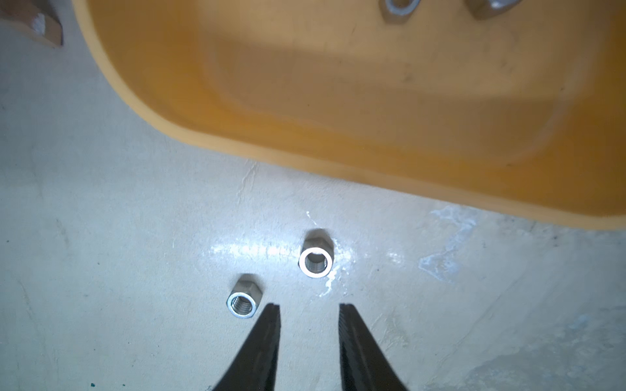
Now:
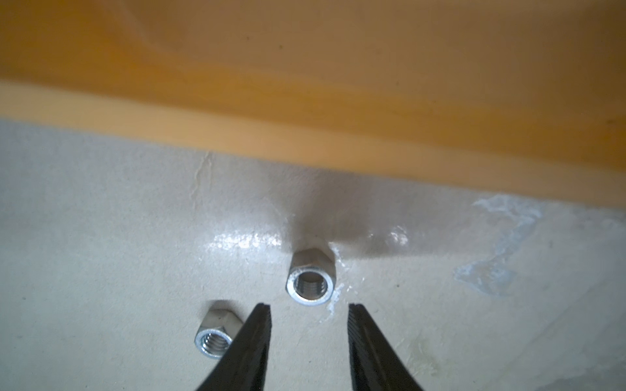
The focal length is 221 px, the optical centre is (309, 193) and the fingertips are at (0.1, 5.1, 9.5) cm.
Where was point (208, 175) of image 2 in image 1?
[251, 181]
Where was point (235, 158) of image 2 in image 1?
[272, 171]
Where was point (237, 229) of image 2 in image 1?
[266, 219]
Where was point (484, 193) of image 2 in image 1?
[437, 205]
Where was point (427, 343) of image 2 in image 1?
[400, 319]
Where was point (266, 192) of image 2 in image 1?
[290, 195]
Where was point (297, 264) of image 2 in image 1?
[306, 248]
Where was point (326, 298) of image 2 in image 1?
[325, 276]
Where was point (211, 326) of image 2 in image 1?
[240, 291]
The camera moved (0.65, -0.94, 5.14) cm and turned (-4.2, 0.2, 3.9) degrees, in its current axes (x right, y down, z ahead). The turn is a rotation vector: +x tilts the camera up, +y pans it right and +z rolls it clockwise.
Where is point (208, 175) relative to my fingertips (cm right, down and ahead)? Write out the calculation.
Same point in image 1: (251, 181)
Lens distortion: small
Corrected for the turn = (251, 181) rotated by (4.2, -0.2, -3.9) degrees = (249, 169)
Parallax in x = 249 − 208 = 41 px
Pixels from centre = 249 − 309 = -60 px
Depth = (focal length × move right − pixels from centre × move ahead) ÷ parallax = (221 × 0.65 − (-60) × 5.14) ÷ 41 = (143.65 − (-308.4)) ÷ 41 = 452.05 ÷ 41 = 11.0 cm
Right of the camera = (x − centre x) × depth ÷ focal length = (208 − 309) × 11.0 ÷ 221 = -5.0 cm
Down from the camera = (y − centre y) × depth ÷ focal length = (175 − 193) × 11.0 ÷ 221 = -0.9 cm
From the fingertips = (right, down, depth) − fingertips = (-5.0, -0.9, 11.0) − (0.1, 5.1, 9.5) = (-5.1, -6.0, 1.5) cm
Is that point where the fingertips would close? no
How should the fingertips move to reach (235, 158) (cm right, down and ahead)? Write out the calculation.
Same point in image 1: (272, 171)
Lens distortion: small
Corrected for the turn = (272, 171) rotated by (4.2, -0.2, -3.9) degrees = (269, 157)
Parallax in x = 269 − 235 = 34 px
Pixels from centre = 269 − 309 = -40 px
Depth = (focal length × move right − pixels from centre × move ahead) ÷ parallax = (221 × 0.65 − (-40) × 5.14) ÷ 34 = (143.65 − (-205.6)) ÷ 34 = 349.25 ÷ 34 = 10.3 cm
Right of the camera = (x − centre x) × depth ÷ focal length = (235 − 309) × 10.3 ÷ 221 = -3.4 cm
Down from the camera = (y − centre y) × depth ÷ focal length = (158 − 193) × 10.3 ÷ 221 = -1.6 cm
From the fingertips = (right, down, depth) − fingertips = (-3.4, -1.6, 10.3) − (0.1, 5.1, 9.5) = (-3.5, -6.7, 0.8) cm
Is that point where the fingertips would close? no
